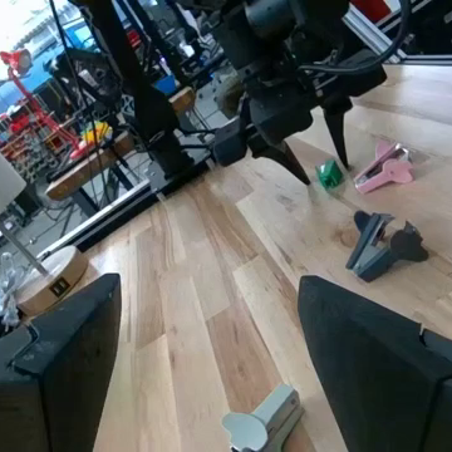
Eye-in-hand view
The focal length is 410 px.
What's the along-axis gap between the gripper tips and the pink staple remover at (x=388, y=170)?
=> 11.1 in ahead.
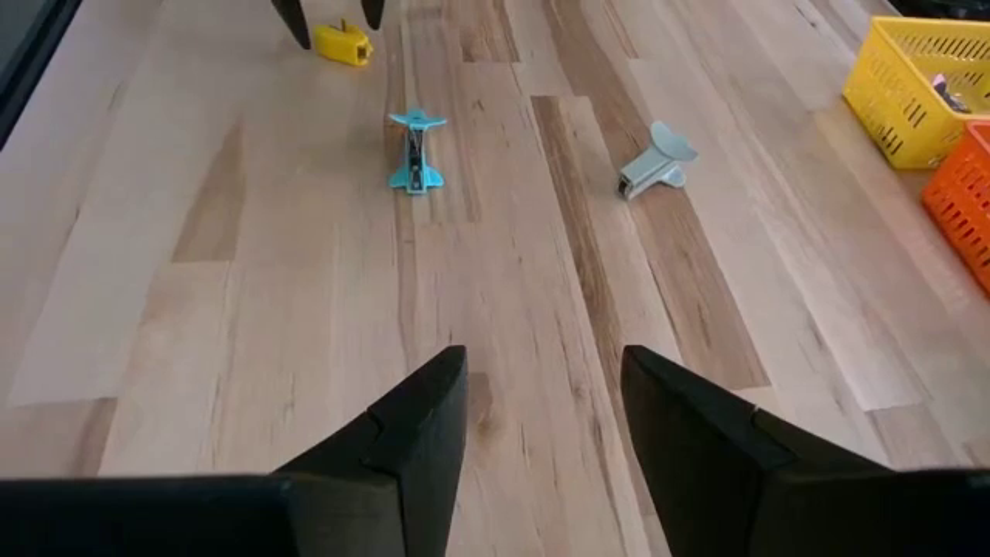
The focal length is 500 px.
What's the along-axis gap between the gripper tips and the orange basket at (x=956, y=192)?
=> 8.8 in ahead.
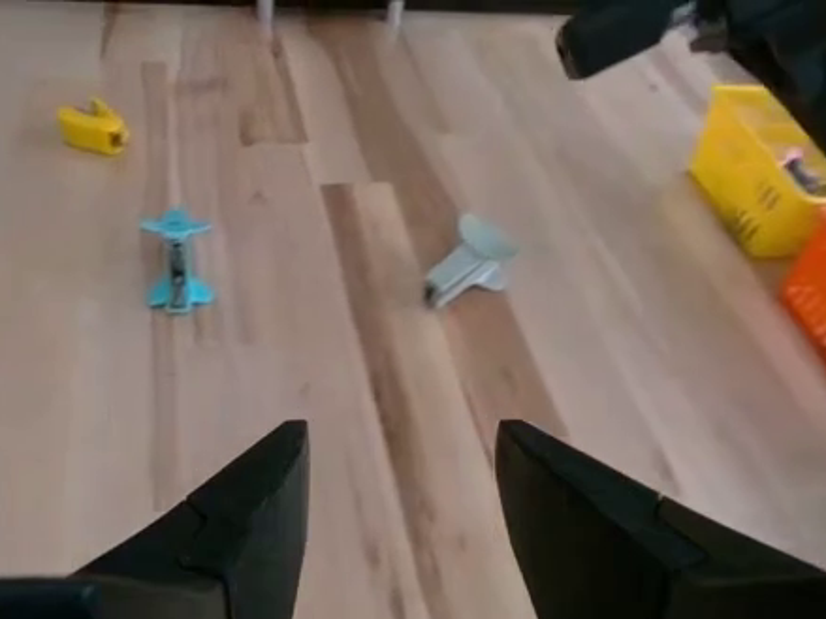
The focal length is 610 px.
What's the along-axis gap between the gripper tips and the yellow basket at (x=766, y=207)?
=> 10.5 in ahead.
